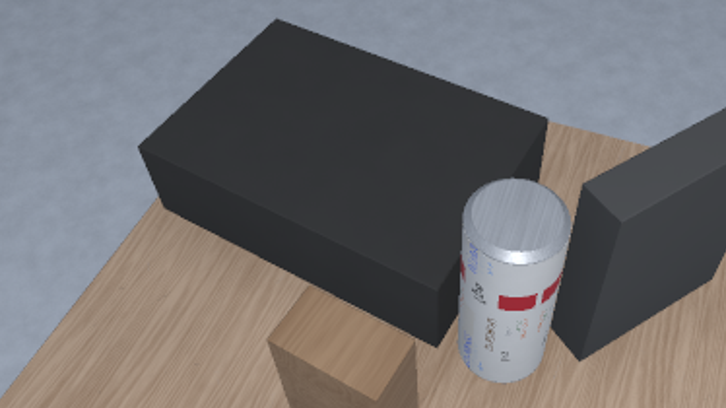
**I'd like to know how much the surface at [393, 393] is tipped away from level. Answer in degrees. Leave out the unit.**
89

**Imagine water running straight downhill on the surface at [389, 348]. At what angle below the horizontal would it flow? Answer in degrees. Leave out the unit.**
0

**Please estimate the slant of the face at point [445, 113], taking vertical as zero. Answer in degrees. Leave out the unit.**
90

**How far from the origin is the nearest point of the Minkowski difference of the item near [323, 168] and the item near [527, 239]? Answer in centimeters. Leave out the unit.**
0.6

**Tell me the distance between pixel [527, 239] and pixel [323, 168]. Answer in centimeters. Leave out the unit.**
16.8

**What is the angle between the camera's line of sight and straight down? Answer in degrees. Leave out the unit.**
39

